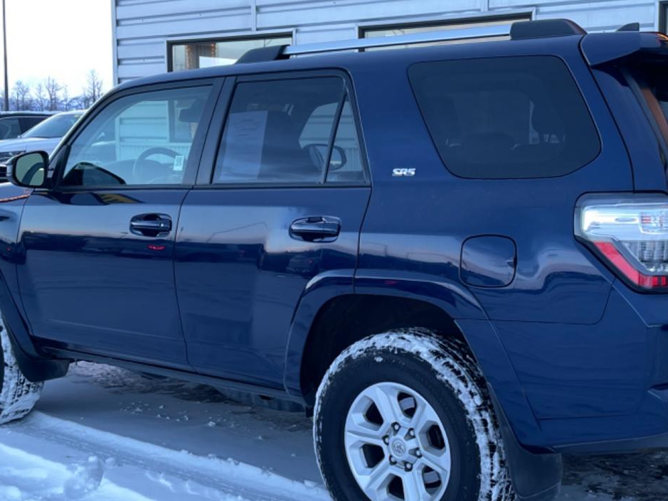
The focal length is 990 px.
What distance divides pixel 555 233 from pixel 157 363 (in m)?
2.14

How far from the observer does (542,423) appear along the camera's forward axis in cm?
326

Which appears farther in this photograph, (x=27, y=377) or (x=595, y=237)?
(x=27, y=377)

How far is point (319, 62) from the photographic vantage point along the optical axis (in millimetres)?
4089

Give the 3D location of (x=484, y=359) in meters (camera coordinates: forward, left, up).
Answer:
(3.35, -0.51, -0.37)

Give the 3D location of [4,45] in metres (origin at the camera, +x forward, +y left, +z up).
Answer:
(45.76, 14.86, 9.28)

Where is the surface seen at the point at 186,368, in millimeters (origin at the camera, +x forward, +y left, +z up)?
(4415, 648, -521)

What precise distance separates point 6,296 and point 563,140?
3169mm

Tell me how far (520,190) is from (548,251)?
0.25 metres

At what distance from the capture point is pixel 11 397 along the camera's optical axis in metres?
5.23

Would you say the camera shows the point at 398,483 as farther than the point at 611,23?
No

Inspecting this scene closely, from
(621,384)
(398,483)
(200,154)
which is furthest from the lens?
(200,154)

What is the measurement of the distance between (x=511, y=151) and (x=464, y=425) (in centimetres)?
95

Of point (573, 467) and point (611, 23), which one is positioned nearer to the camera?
point (573, 467)

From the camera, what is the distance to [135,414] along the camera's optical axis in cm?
554

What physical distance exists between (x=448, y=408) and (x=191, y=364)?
141 cm

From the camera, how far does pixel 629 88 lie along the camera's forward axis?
10.5 ft

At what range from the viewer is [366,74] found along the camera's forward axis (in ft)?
12.7

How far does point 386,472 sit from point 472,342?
615 mm

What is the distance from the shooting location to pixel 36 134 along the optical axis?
18.0 metres

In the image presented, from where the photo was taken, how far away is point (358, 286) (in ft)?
12.0

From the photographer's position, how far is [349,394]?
12.1ft

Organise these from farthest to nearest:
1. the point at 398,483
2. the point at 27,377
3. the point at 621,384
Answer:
1. the point at 27,377
2. the point at 398,483
3. the point at 621,384
